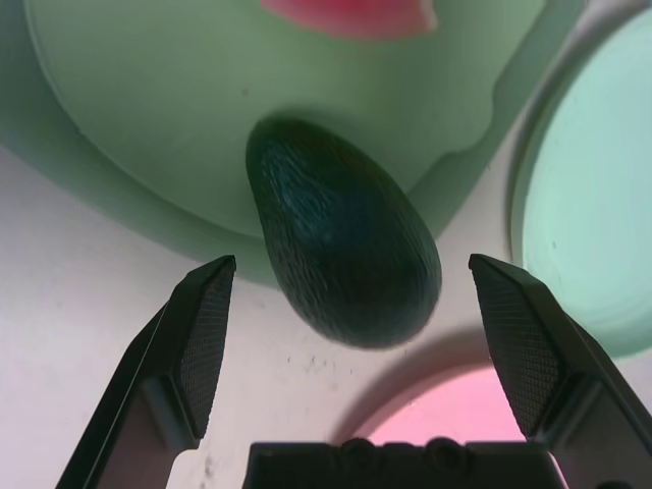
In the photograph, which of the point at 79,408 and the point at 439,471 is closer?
the point at 439,471

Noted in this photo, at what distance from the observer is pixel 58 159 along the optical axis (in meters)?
0.15

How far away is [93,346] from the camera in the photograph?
16.8 cm

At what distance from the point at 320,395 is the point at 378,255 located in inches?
4.27

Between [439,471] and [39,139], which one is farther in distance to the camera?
[39,139]

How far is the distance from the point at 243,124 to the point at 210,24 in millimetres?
38

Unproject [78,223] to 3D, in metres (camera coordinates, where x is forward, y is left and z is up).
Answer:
(0.156, 0.095, 0.008)

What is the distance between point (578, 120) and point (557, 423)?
0.17m

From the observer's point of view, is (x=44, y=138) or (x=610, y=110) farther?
(x=610, y=110)

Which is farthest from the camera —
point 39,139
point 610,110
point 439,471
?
point 610,110

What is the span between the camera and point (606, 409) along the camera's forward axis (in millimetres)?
71

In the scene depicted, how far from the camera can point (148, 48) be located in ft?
0.48

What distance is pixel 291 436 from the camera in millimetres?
205

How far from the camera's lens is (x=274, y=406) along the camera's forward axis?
198mm

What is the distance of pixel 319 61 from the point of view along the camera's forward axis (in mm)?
164

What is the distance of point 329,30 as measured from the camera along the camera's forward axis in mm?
162

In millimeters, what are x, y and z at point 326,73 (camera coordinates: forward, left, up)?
(166, -3, 71)

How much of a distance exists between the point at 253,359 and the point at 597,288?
203mm

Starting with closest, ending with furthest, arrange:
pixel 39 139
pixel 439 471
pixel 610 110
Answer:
pixel 439 471 < pixel 39 139 < pixel 610 110

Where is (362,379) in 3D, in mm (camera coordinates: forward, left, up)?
(208, -22, -70)

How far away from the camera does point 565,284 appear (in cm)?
22.6

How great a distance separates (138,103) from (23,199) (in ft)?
0.18

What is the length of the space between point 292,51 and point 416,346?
0.15 m
